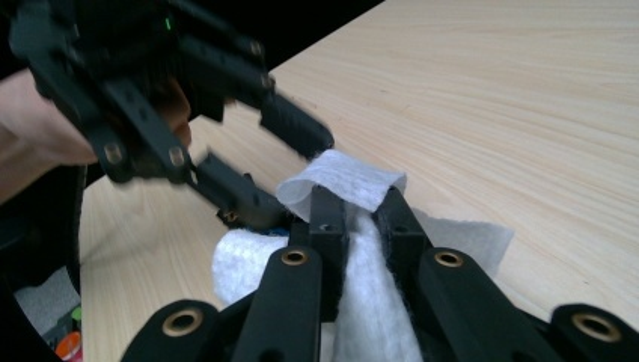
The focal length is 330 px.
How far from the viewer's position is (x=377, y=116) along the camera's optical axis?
12.55 inches

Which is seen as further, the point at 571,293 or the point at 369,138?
the point at 369,138

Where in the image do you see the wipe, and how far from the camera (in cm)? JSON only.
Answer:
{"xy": [347, 181], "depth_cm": 10.2}

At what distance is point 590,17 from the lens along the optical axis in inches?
12.67

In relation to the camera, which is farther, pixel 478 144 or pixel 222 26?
pixel 478 144

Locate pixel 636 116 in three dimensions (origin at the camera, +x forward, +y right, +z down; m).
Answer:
(0.218, 0.213, -0.044)

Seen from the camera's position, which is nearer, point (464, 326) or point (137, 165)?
point (464, 326)

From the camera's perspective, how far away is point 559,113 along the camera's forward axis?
0.796ft

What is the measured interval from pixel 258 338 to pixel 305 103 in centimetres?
35.8

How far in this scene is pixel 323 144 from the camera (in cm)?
16.0

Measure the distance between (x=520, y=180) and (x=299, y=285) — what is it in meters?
0.204

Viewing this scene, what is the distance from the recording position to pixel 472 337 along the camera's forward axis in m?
0.050

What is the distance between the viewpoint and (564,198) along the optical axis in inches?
7.62

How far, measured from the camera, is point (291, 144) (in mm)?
171

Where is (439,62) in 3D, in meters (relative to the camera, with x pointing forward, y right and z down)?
(0.354, 0.132, -0.130)

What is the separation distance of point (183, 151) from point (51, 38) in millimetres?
70

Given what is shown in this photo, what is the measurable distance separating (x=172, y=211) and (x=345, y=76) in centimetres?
25.4

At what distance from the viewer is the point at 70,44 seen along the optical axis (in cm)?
13.1
